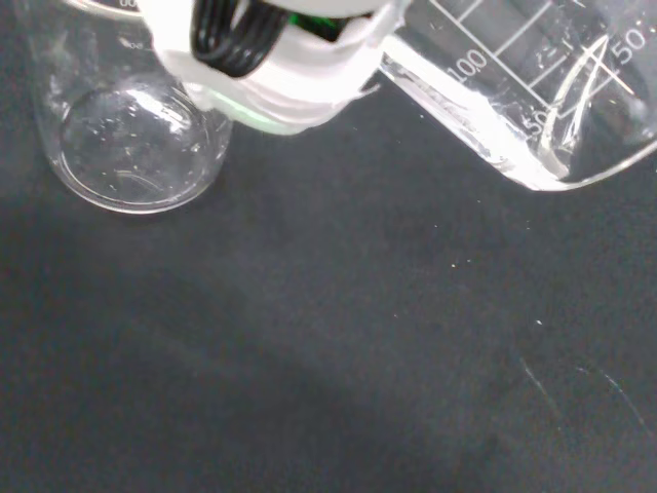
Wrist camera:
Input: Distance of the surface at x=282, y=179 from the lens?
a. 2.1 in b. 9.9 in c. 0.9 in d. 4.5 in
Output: b.
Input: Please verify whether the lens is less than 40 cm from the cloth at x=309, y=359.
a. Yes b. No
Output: a.
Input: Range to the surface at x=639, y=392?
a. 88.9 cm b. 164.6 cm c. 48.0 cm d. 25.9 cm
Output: d.
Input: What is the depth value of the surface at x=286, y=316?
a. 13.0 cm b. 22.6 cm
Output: b.
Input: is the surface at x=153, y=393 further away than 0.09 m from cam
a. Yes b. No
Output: a.
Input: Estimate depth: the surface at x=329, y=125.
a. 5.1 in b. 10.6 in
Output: b.
